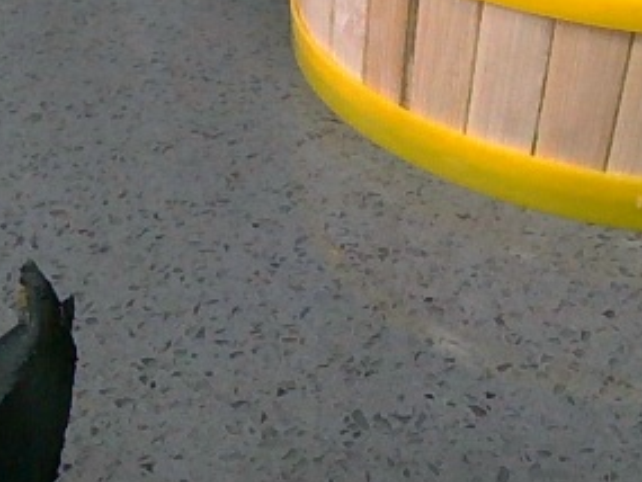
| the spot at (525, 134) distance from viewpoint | 22 cm |
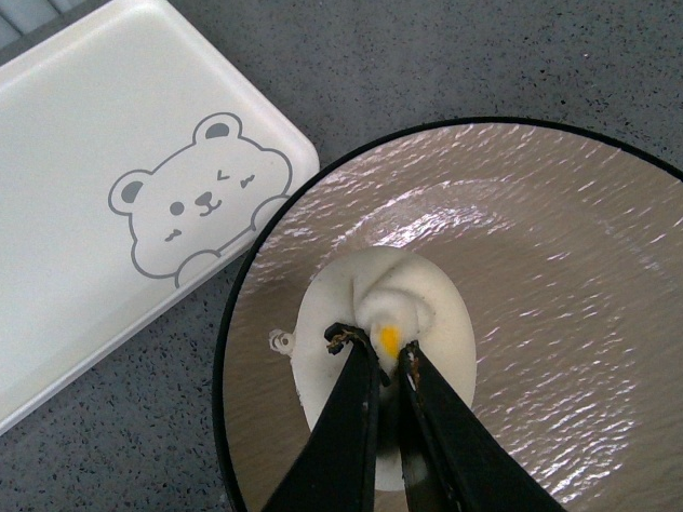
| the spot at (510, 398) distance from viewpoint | 17 cm |
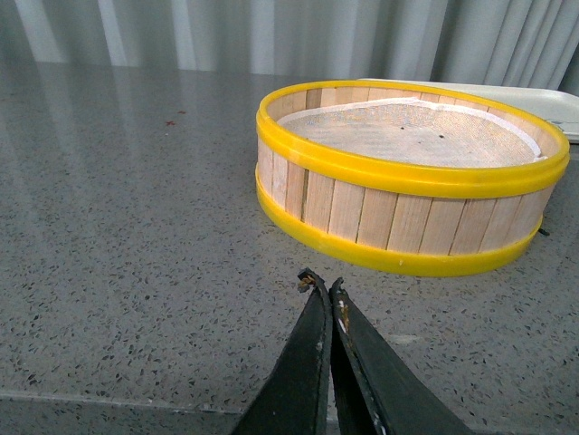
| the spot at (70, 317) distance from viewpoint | 18 cm |
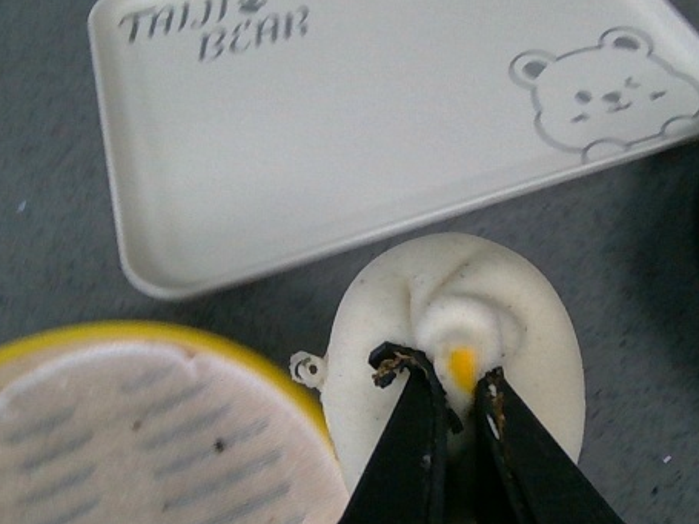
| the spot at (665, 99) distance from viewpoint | 36 cm |
